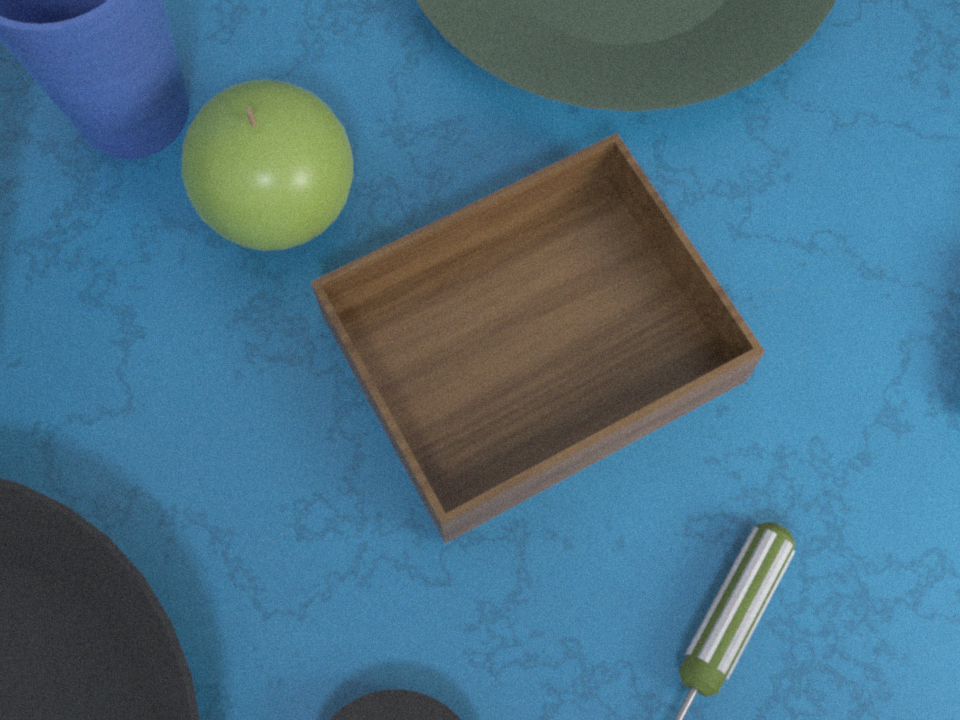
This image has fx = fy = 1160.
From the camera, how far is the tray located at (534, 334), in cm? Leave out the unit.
51.0
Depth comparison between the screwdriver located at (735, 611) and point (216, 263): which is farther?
point (216, 263)
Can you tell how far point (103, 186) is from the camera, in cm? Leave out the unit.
54.0
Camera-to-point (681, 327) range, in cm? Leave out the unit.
51.0
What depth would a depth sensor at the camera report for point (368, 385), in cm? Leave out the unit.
46.7
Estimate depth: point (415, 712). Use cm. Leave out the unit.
43.9
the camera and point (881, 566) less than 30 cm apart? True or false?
false
